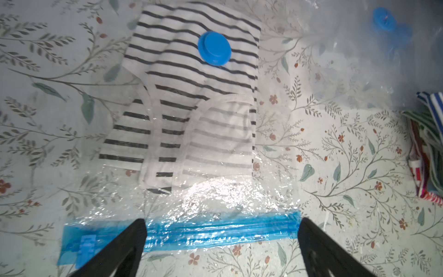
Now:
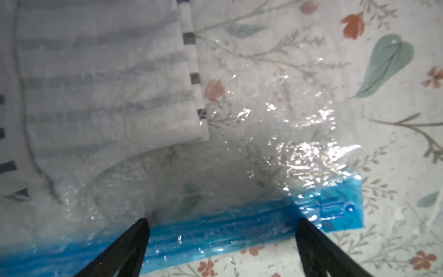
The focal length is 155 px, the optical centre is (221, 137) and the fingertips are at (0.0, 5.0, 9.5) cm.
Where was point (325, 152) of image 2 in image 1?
[289, 199]
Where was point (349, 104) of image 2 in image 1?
[297, 183]
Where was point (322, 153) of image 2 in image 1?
[288, 199]
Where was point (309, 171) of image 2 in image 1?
[283, 205]
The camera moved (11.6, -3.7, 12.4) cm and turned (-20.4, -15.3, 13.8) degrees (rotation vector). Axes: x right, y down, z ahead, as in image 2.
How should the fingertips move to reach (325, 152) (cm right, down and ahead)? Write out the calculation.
Same point in image 1: (289, 199)
Lens distortion: small, but non-square pixels can throw off triangulation
Depth ≈ 9.0 cm
Right of the camera = (x − centre x) × depth / focal length = (325 − 221) × 9.0 / 155 = 6.0 cm
Down from the camera = (y − centre y) × depth / focal length = (152 − 137) × 9.0 / 155 = 0.9 cm
From the fingertips = (right, down, depth) − fingertips = (6.0, 0.9, 9.0) − (0.0, 5.0, 9.5) = (6.0, -4.1, -0.5) cm
Between the fingers? no
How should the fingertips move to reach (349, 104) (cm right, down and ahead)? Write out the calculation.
Same point in image 1: (297, 183)
Lens distortion: small
With the camera's turn undone = (297, 183) rotated by (20.4, 15.3, -13.8) degrees = (359, 102)
Shift in x = 359 − 349 = 10 px
Pixels from centre = 359 − 221 = 138 px
Depth = (focal length × move right − pixels from centre × move ahead) / shift = (155 × 11.6 − 138 × 12.4) / 10 = (1798 − 1711.2) / 10 = 86.8 / 10 = 8.7 cm
Right of the camera = (x − centre x) × depth / focal length = (349 − 221) × 8.7 / 155 = 7.2 cm
Down from the camera = (y − centre y) × depth / focal length = (104 − 137) × 8.7 / 155 = -1.9 cm
From the fingertips = (right, down, depth) − fingertips = (7.2, -1.9, 8.7) − (0.0, 5.0, 9.5) = (7.2, -6.9, -0.8) cm
Between the fingers? no
